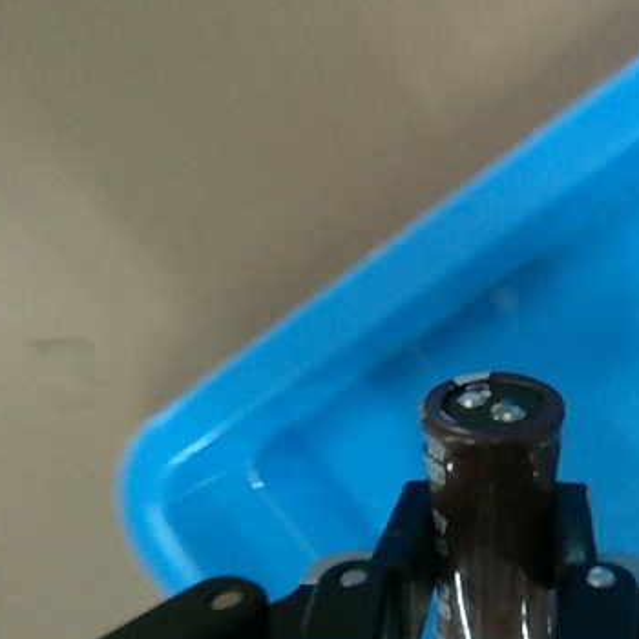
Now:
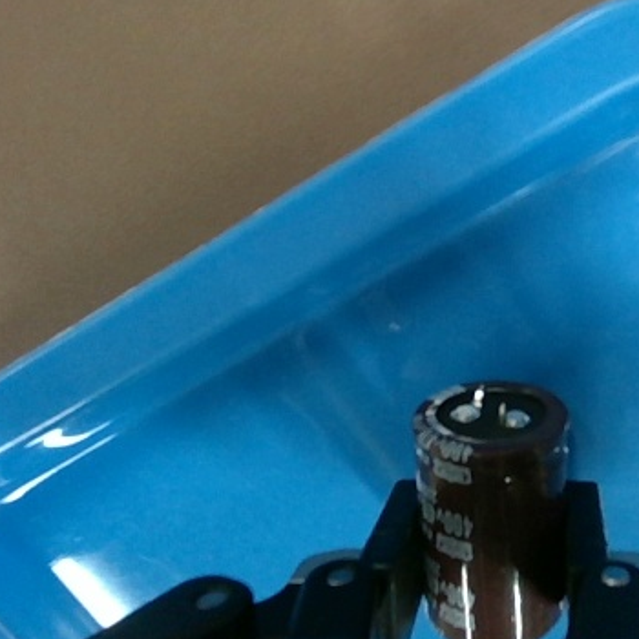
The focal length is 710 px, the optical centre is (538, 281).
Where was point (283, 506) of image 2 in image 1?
hidden
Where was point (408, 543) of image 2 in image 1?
on the gripper
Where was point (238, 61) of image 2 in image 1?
[488, 33]
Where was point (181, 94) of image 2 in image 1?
[443, 65]
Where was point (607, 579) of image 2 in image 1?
on the gripper
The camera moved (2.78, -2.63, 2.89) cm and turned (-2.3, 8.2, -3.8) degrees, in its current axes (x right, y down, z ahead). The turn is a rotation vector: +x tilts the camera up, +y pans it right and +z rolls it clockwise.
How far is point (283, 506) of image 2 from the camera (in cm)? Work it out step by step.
Same point in image 1: hidden, so can't triangulate
Depth by eye ≈ 17.0 cm
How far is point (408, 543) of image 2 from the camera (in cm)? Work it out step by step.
Same point in image 1: it moves with the camera, so can't triangulate
Depth by eye ≈ 13.7 cm
